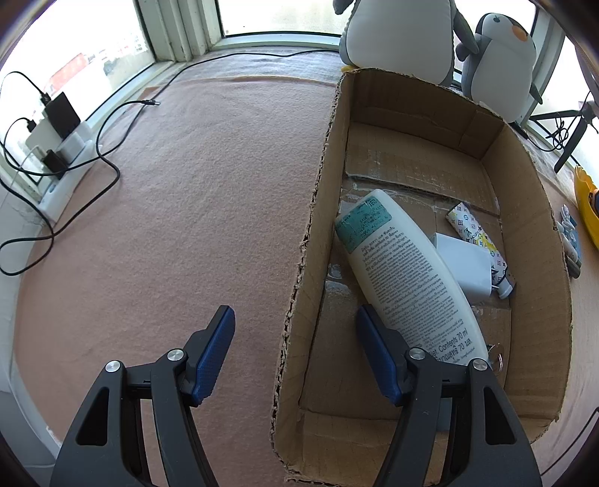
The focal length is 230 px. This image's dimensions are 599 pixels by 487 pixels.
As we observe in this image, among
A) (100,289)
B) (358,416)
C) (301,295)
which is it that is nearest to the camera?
(301,295)

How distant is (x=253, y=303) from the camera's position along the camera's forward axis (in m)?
0.136

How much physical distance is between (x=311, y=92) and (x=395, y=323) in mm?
259

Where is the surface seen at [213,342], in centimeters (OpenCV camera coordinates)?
(-3.3, 3.8, 8.5)

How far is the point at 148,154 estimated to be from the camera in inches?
7.87

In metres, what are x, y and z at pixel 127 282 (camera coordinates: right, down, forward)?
(-0.129, 0.026, 0.143)

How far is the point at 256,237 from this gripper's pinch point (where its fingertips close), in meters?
0.054

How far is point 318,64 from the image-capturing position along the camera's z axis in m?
0.280

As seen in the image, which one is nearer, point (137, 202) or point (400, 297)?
point (400, 297)

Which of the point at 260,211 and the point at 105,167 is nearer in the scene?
the point at 260,211

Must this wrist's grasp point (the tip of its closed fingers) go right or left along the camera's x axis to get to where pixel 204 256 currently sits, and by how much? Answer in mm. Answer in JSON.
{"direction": "left", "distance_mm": 61}

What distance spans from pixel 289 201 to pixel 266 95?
16.6 centimetres

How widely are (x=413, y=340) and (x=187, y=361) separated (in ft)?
0.327

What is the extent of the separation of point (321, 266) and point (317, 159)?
10.7 centimetres

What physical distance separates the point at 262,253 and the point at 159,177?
0.133 m

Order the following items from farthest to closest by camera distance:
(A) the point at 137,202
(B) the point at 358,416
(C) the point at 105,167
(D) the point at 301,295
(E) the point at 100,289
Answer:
(C) the point at 105,167
(A) the point at 137,202
(E) the point at 100,289
(B) the point at 358,416
(D) the point at 301,295

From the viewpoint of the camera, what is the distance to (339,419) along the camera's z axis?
10.2 centimetres

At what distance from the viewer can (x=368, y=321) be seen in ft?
0.327

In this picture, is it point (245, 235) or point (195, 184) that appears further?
point (195, 184)

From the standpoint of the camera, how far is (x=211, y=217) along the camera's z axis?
162 millimetres

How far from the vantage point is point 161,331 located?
12.9cm

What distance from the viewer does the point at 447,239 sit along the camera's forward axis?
11.9 centimetres

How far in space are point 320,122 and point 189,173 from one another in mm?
133

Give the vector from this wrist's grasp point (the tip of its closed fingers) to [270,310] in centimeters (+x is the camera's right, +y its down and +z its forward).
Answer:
(-1.4, 0.2, 0.3)

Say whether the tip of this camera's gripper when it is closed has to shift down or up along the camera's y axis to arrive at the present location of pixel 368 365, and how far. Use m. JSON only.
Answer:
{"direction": "down", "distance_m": 0.031}

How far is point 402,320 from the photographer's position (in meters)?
0.100

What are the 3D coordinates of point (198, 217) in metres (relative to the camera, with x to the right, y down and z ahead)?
(-0.072, -0.024, 0.162)
